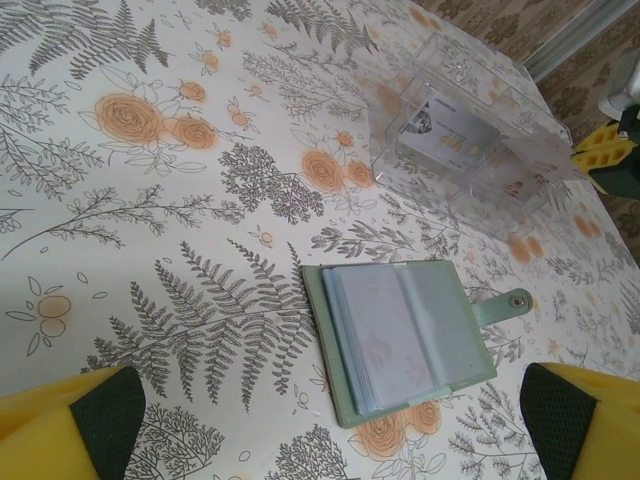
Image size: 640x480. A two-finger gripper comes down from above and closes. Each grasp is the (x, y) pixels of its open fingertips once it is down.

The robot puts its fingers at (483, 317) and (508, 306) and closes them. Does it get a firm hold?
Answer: Yes

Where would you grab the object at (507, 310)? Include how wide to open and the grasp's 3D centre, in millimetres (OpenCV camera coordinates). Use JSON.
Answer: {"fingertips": [[480, 293], [510, 325]], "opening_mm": 40, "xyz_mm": [153, 61, 345]}

